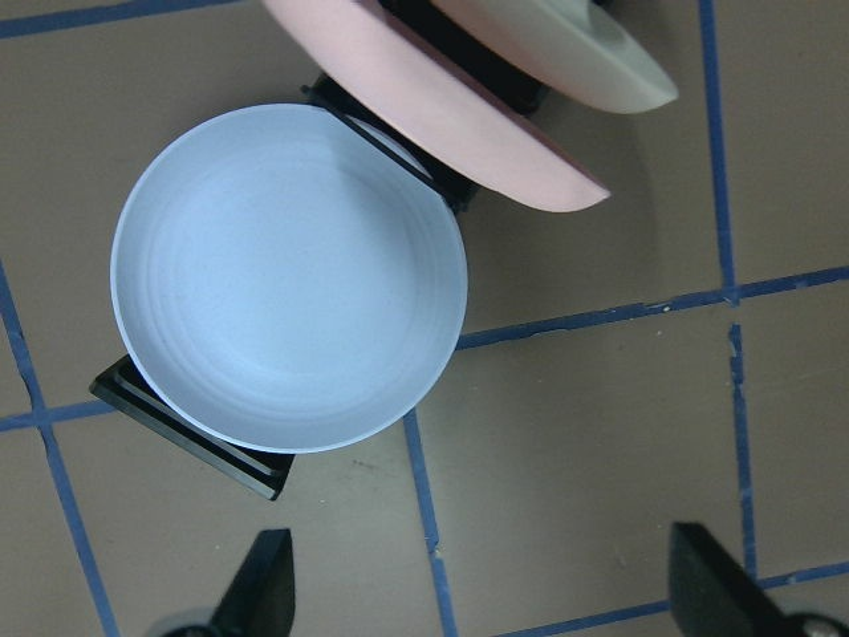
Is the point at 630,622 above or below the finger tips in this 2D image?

below

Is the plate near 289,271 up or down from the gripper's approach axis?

up

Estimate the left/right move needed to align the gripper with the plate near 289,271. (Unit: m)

0.101 left

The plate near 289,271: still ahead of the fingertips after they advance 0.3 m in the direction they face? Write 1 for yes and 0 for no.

0

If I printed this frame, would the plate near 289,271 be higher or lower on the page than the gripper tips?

higher

